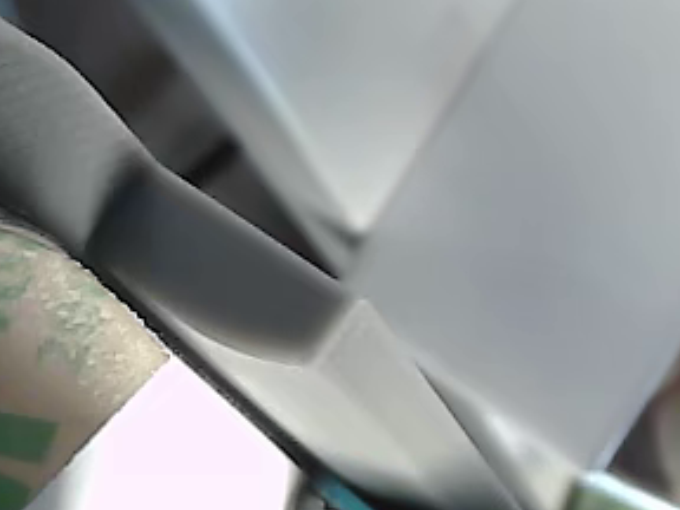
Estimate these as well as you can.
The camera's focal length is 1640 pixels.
- pixel x=515, y=159 depth estimate: 344 millimetres.
- pixel x=527, y=116 → pixel x=393, y=12 length: 42 millimetres.
- range to pixel x=527, y=116: 346 millimetres.
- pixel x=518, y=197 distance to camera: 341 millimetres.
